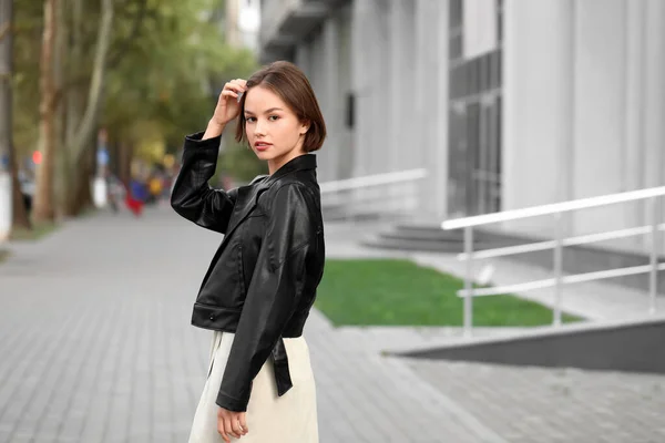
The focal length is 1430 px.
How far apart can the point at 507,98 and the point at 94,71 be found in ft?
64.2

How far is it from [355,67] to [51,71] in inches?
387

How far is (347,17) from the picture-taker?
44.5 m

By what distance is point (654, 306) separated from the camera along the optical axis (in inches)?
420

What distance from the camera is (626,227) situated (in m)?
18.3

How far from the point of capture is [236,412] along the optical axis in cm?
357

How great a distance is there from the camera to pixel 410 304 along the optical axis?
49.9 feet

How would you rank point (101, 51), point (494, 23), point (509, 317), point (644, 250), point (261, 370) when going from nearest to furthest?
1. point (261, 370)
2. point (509, 317)
3. point (644, 250)
4. point (494, 23)
5. point (101, 51)

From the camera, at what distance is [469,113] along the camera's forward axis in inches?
1132

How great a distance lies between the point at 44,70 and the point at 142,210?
18.1m

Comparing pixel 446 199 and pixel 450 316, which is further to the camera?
pixel 446 199

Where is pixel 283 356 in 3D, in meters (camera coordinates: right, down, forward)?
(-0.13, 0.35, 3.68)

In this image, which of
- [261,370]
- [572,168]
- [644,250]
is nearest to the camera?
[261,370]

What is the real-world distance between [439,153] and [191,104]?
2456 cm

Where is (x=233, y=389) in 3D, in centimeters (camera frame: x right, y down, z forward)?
(-25, 42, 354)

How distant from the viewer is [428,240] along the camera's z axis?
82.5 feet

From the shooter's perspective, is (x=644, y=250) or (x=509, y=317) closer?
(x=509, y=317)

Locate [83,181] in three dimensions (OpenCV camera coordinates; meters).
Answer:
(-7.76, -1.26, 44.47)

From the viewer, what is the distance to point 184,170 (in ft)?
12.8

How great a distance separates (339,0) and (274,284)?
40642mm

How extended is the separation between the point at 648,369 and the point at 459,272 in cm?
976

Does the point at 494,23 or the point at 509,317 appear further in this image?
the point at 494,23

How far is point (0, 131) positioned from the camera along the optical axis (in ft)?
82.4
